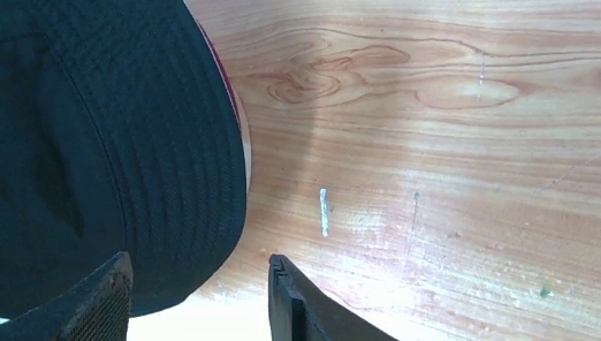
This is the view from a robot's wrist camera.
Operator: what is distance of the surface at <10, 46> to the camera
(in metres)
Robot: 0.167m.
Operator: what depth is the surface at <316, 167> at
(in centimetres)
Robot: 27.9cm.
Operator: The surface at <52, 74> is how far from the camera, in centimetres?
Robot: 17.6cm.
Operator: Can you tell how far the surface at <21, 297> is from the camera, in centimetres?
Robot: 16.4cm.
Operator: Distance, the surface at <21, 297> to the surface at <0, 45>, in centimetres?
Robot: 9.1cm.
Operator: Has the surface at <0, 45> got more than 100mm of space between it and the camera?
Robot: Yep.
